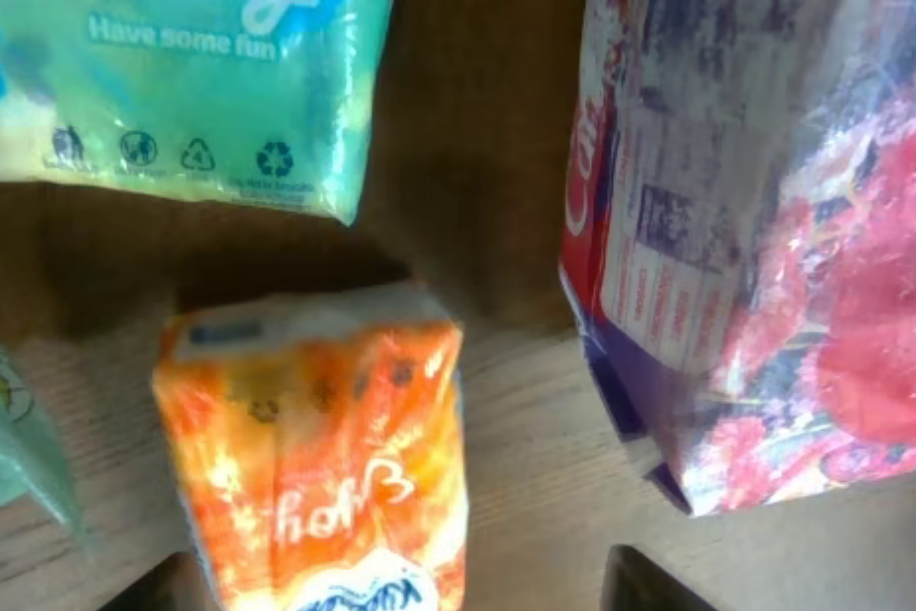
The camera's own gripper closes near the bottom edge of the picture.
Tell me how much farther the gripper must advance to line up with the pale green packet at pixel column 183, row 99.
Approximately 1.5 cm.

does the gripper need to shift right to line up with the orange packet at pixel column 307, row 382
True or false?
False.

The pale green packet at pixel column 183, row 99 sideways from the fingers: how far?
2.7 cm to the left.

What forward distance along the gripper's pointing direction separates the fingertips from the orange packet at pixel column 307, row 382?
Approximately 2.2 cm.

Which vertical adjustment, up or down in the camera picture, aims the jaws straight at the pale green packet at pixel column 183, row 99?
Up.

